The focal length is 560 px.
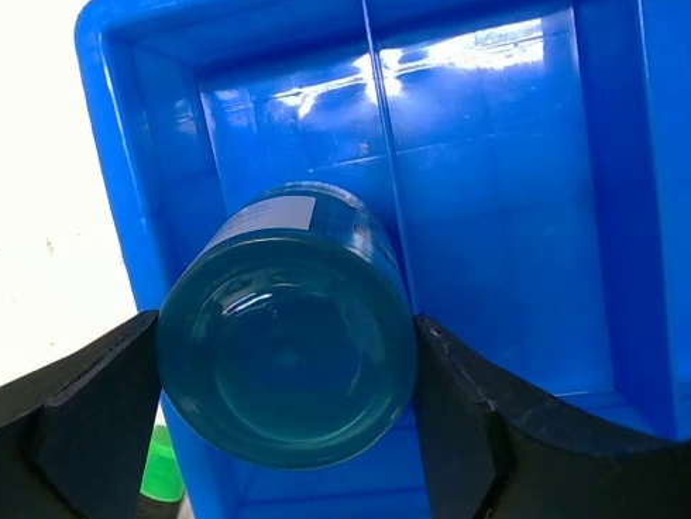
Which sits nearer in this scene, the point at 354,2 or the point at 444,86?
the point at 354,2

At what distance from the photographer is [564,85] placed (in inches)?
9.26

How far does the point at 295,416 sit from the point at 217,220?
138mm

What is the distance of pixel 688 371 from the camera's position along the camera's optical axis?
0.25 metres

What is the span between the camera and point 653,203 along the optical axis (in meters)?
0.19

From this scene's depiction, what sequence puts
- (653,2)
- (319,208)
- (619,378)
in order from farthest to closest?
(619,378), (653,2), (319,208)

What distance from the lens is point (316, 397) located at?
0.406ft

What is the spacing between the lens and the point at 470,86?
238mm

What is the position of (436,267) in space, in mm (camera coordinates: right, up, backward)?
(41, -4, -254)

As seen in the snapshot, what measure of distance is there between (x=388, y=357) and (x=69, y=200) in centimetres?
21.5

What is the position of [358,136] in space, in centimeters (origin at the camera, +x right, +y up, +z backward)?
(0.6, 5.4, -24.6)

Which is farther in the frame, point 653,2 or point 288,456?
point 653,2

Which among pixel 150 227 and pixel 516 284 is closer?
pixel 150 227

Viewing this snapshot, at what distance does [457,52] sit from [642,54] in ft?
0.25

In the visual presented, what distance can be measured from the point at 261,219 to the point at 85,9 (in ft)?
0.32

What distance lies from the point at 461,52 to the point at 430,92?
2.0 cm

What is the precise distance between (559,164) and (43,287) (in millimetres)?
258

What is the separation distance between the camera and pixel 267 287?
0.12 meters

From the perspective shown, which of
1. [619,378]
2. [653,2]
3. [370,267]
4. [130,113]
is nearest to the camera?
[370,267]

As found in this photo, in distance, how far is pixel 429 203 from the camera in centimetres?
24.9

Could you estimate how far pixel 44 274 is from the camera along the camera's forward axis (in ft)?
0.91

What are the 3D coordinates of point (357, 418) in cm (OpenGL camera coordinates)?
(0.2, -2.3, -7.9)

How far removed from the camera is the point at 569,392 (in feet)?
0.85
